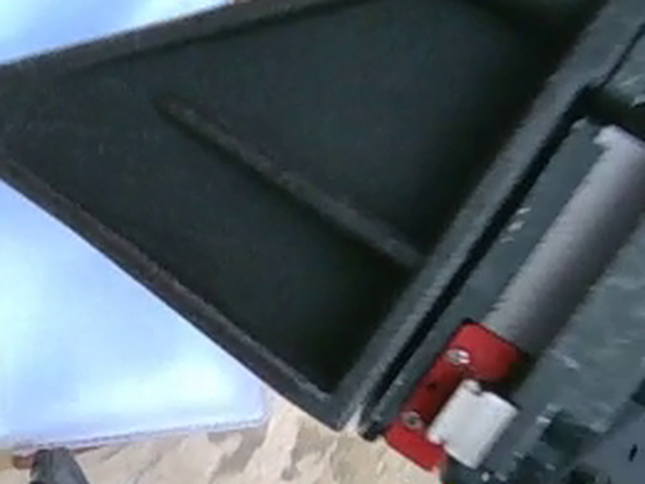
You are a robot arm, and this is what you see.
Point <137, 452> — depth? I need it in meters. Approximately 0.237 m.
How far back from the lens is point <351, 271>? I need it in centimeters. Estimated at 14.6 cm.
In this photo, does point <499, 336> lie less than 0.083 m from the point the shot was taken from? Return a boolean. false
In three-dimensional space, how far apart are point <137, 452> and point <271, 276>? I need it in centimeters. Around 10.5 cm.
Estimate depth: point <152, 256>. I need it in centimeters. That's 15.2 cm.
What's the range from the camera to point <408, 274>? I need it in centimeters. About 14.2 cm from the camera.
